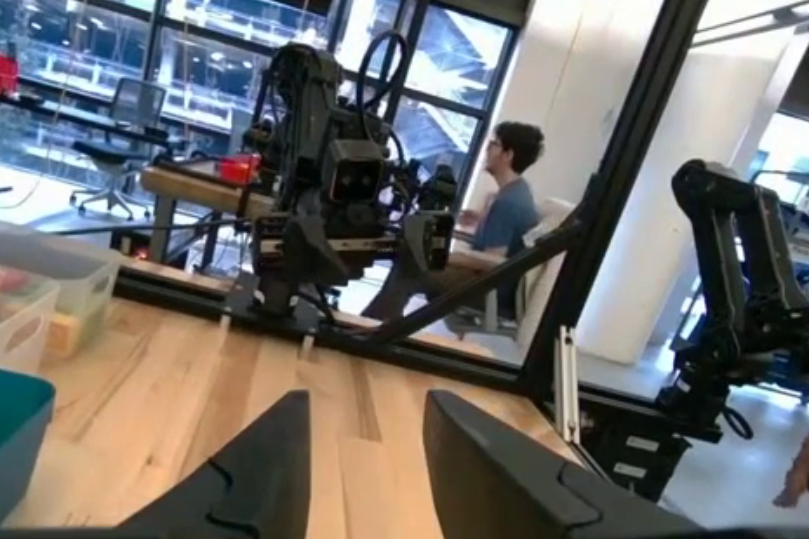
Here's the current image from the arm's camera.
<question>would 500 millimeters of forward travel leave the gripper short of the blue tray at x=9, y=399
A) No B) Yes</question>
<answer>A) No</answer>
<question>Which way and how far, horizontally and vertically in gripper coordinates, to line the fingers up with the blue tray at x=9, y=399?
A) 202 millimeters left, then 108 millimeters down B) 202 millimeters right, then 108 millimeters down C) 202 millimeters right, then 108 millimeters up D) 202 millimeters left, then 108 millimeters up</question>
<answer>A) 202 millimeters left, then 108 millimeters down</answer>
